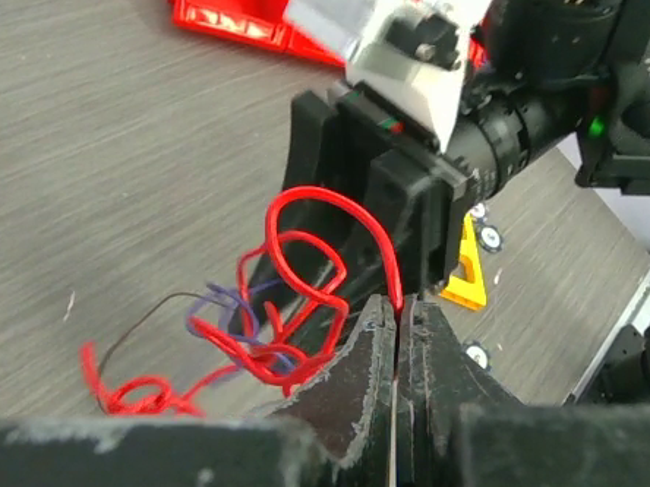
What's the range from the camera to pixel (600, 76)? Somewhere near 28.2 cm.
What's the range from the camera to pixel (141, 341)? Somewhere near 53.0 cm.
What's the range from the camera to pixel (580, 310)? Somewhere near 76.1 cm.
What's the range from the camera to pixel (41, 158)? Somewhere near 56.8 cm.
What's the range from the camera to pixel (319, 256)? Somewhere near 29.3 cm.
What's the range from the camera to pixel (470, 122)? Somewhere near 28.9 cm.
